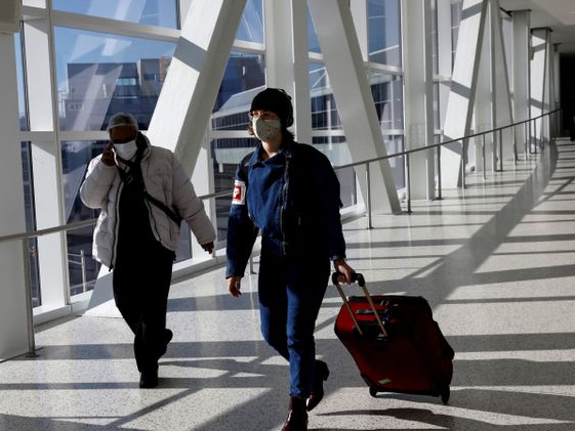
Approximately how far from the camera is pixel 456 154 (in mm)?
18969

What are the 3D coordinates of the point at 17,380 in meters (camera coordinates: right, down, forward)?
(-1.66, 1.01, 5.72)

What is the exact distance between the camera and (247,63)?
12452 mm

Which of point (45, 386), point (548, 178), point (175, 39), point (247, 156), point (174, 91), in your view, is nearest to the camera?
point (247, 156)

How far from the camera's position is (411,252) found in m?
10.3

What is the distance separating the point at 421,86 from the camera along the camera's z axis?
1624 cm

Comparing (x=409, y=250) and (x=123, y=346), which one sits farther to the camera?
(x=409, y=250)

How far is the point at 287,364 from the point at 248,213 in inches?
61.2

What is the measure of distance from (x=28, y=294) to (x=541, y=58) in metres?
31.6

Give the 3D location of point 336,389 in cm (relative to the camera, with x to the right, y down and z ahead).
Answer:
(27, 96, 515)

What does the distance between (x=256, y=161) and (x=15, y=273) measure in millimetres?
2819

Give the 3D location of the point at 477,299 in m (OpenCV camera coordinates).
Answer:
(1.52, 0.67, 7.52)

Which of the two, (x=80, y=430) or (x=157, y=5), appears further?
(x=157, y=5)

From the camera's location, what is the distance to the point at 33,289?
8240mm

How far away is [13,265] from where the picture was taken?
257 inches

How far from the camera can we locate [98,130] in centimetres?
904

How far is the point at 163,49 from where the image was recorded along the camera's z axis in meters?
10.8

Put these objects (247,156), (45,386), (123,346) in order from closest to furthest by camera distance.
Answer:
(247,156)
(45,386)
(123,346)

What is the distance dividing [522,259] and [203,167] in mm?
3667

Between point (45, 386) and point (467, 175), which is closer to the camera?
point (45, 386)

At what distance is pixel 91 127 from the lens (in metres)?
9.33

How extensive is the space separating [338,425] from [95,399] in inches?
58.3

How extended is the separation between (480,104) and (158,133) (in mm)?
16869
